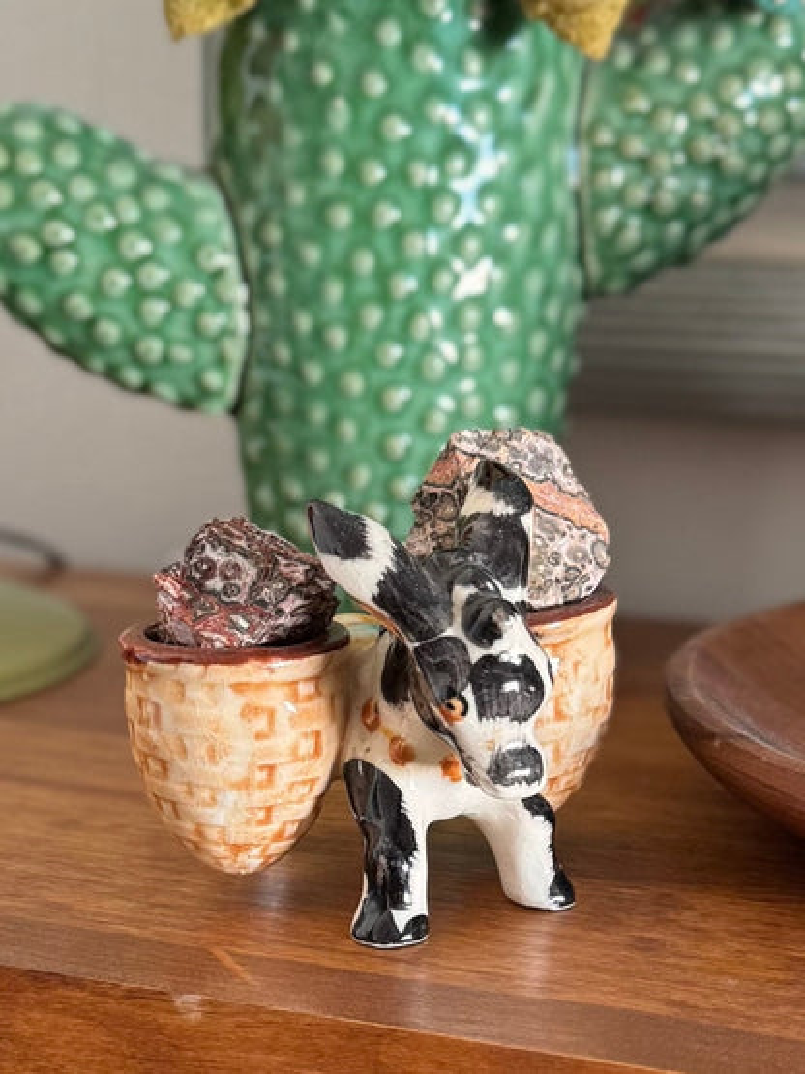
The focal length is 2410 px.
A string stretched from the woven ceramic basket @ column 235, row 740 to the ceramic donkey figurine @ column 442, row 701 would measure 2 inches.
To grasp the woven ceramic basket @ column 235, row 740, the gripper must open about 2 inches.
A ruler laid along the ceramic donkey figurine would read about 4 inches.
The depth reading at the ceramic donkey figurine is 18 inches.
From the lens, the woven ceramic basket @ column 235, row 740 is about 19 inches away.
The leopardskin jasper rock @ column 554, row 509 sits 20 inches from the camera.
